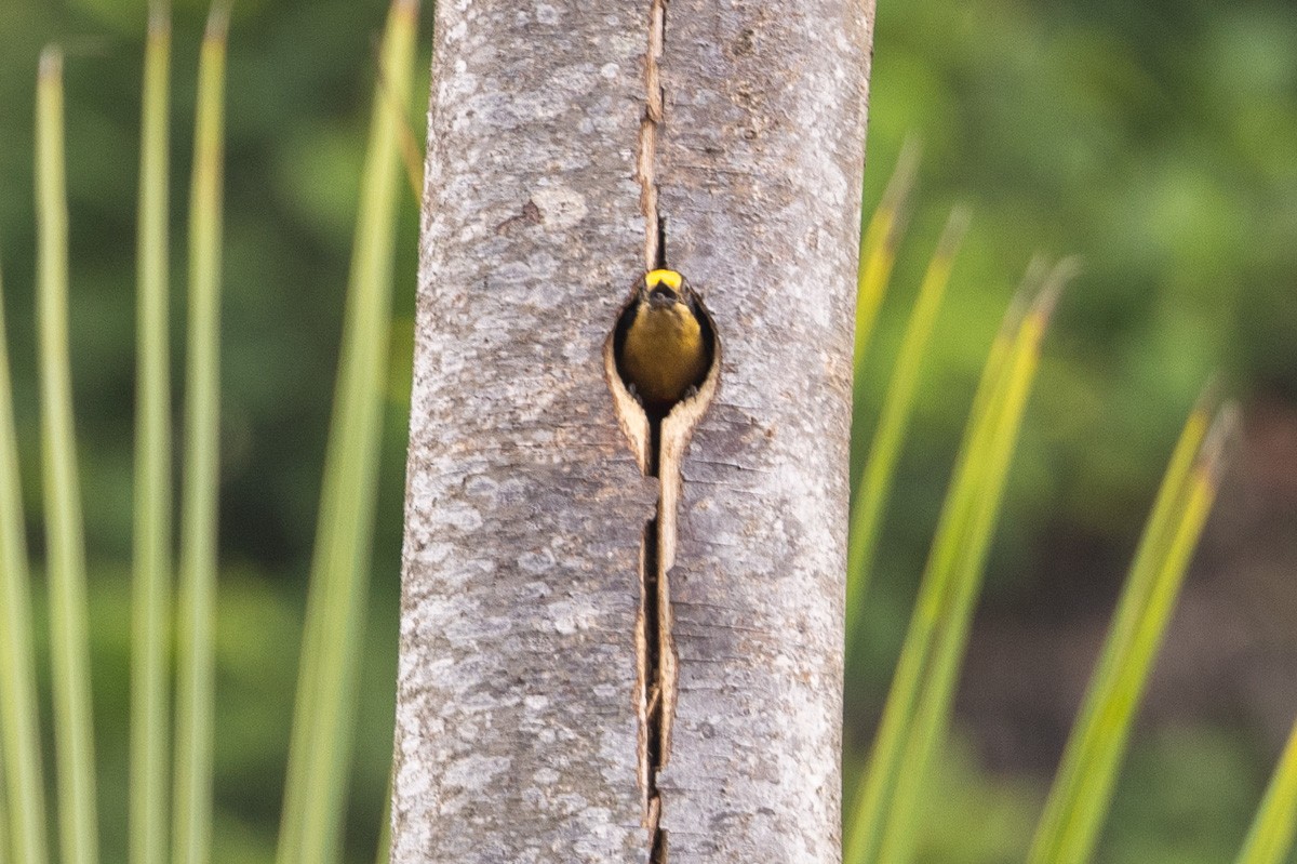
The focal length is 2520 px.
Input: what depth is the yellow-green grass stalk at 894,422 at
Measure in metres. Digits only.
Output: 1.41
Input: Check whether the yellow-green grass stalk at 894,422 measures more than 0.035 m from side to side. (yes/no)
Output: No.
